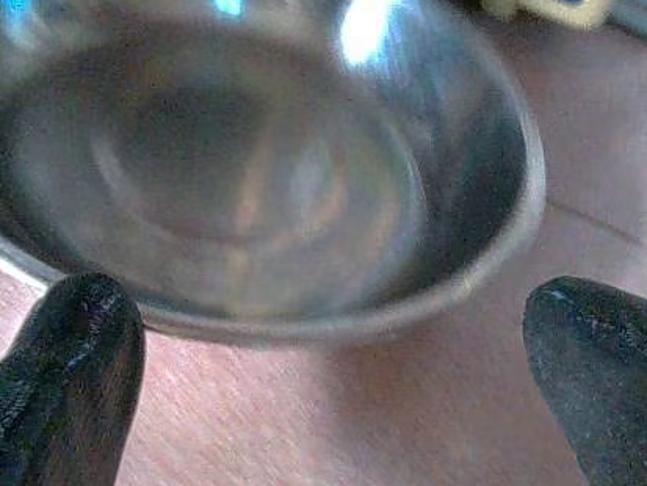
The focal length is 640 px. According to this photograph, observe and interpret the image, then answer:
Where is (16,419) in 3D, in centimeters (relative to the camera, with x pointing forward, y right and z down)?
(6.2, -3.1, 1.8)

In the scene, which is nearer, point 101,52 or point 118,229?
point 118,229

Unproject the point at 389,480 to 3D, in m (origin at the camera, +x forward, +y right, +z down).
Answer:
(0.137, 0.015, 0.053)

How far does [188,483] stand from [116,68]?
0.13m

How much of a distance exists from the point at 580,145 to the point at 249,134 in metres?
0.14

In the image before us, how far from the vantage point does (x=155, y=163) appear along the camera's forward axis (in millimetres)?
183

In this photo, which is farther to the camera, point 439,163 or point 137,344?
point 439,163

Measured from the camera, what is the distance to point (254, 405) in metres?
0.14

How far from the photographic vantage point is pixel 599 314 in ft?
0.28

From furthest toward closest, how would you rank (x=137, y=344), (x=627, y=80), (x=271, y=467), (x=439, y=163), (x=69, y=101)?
1. (x=627, y=80)
2. (x=439, y=163)
3. (x=69, y=101)
4. (x=271, y=467)
5. (x=137, y=344)

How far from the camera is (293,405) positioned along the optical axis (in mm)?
143

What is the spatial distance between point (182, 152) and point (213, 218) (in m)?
0.03

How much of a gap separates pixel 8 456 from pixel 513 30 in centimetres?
30.8

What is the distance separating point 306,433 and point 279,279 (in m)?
0.04

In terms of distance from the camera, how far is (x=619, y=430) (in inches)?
3.01

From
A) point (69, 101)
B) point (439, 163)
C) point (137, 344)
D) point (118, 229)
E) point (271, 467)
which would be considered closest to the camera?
point (137, 344)

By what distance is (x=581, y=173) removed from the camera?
245 mm

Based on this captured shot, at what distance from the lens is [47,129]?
0.18m

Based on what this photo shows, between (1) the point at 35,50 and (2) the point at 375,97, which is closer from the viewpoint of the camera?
(1) the point at 35,50

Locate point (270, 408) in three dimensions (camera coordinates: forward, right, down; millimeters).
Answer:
(141, -12, 38)

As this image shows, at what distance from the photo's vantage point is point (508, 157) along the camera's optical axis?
193 mm

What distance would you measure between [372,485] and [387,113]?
0.13m

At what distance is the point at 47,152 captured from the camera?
0.568ft
